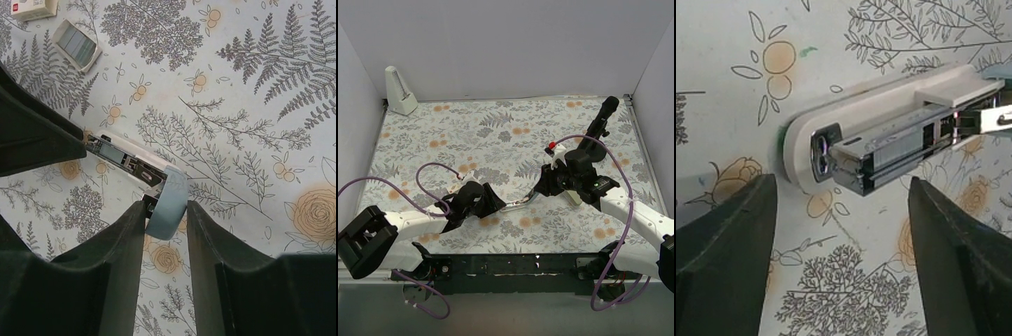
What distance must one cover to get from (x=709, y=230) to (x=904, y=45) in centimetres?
12.3

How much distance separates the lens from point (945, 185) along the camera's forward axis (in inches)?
9.50

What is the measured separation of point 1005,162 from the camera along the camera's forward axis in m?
0.277

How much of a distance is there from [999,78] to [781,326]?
0.136m

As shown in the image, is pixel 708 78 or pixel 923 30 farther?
pixel 923 30

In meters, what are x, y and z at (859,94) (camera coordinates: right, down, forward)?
(0.006, -0.029, 0.181)

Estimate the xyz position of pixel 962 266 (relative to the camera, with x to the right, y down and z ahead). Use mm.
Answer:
(21, 17, 83)

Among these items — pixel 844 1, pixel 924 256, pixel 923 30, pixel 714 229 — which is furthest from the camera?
pixel 923 30

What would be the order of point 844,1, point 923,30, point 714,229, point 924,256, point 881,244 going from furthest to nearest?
1. point 881,244
2. point 923,30
3. point 844,1
4. point 924,256
5. point 714,229

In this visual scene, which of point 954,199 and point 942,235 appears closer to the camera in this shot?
point 942,235

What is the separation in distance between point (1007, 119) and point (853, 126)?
62 mm

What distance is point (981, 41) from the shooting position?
225 mm

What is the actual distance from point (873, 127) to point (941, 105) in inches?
1.20

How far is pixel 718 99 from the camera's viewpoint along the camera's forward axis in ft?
0.467

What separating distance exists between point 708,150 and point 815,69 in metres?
0.047

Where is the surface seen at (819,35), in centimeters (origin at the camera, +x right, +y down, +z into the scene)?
(-0.8, -4.6, 15.9)

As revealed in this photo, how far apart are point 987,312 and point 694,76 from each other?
10.4cm

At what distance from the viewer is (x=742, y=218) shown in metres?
0.106

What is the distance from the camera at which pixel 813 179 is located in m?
0.170

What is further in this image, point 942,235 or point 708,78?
point 708,78

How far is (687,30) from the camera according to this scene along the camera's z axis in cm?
12.9

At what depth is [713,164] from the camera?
0.148 m

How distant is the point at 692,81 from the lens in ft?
0.442
